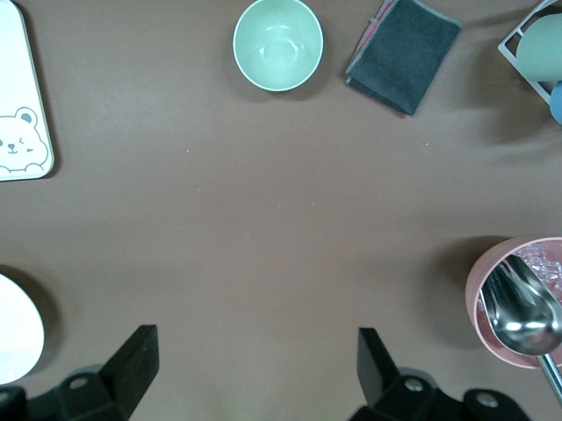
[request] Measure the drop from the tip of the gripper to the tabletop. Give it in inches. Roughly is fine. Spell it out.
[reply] Fifteen inches
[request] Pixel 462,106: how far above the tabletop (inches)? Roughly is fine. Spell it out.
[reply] Zero inches
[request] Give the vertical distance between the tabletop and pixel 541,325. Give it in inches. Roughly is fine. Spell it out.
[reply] Three inches
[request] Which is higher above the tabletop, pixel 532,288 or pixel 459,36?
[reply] Pixel 532,288
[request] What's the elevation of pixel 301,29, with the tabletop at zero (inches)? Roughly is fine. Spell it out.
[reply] One inch
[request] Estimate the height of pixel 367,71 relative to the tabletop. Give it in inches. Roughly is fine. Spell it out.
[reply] One inch
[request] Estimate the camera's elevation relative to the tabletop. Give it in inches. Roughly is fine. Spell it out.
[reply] Twenty-one inches
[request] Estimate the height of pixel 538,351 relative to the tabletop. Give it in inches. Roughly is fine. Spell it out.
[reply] Four inches
